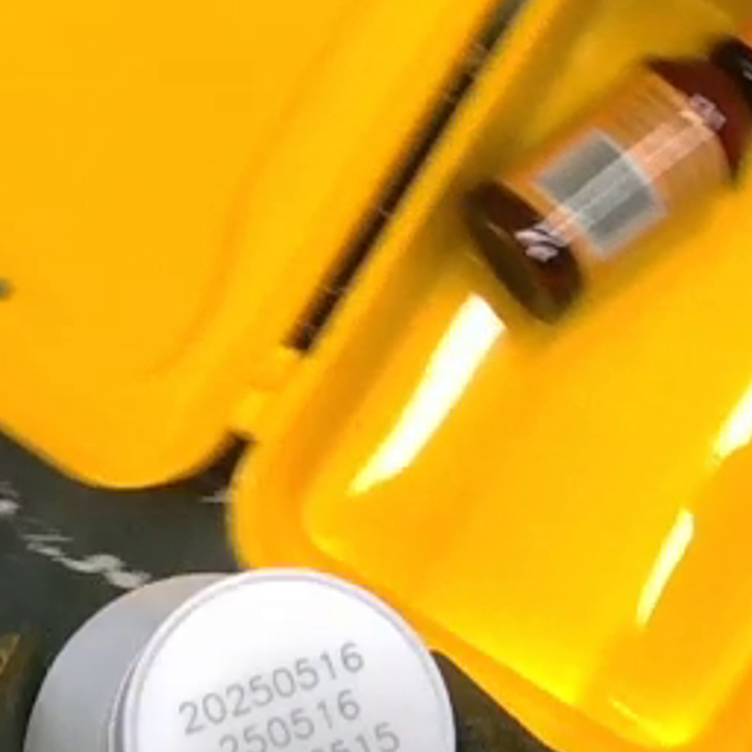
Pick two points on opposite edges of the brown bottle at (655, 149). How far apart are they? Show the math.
Actual span ≈ 3.5 cm
Edge pixels: (615, 95), (694, 201)
Apparent span = √((694 - 615)² + (201 - 95)²) = 132 px
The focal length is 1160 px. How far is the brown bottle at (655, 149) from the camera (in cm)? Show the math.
Distance = focal length · actual span / apparent span = 1160 · 3.5 / 132 = 30.8 cm
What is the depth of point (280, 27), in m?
0.27
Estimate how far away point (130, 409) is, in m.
0.26
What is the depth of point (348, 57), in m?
0.26
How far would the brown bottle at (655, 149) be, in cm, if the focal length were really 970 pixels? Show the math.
Distance = focal length · actual span / apparent span = 970 · 3.5 / 132 = 25.7 cm
